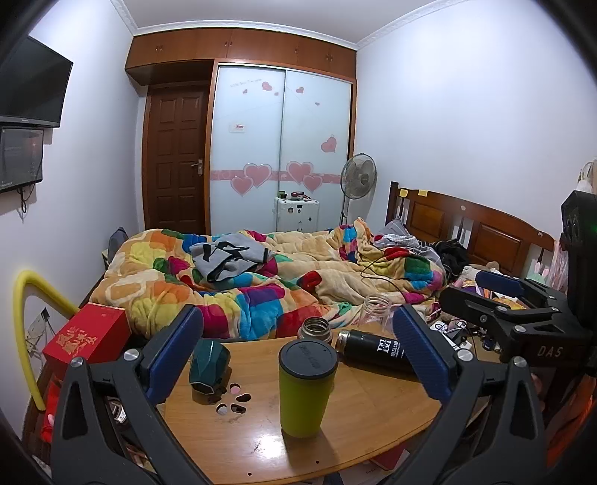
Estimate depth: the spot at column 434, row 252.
It's about 37.8 inches away.
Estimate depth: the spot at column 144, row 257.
It's about 35.1 inches away.
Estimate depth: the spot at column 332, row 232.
It's about 52.4 inches away.
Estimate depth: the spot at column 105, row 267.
It's about 57.8 inches away.
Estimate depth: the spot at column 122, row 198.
It's about 75.3 inches away.
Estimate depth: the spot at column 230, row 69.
It's about 69.2 inches away.
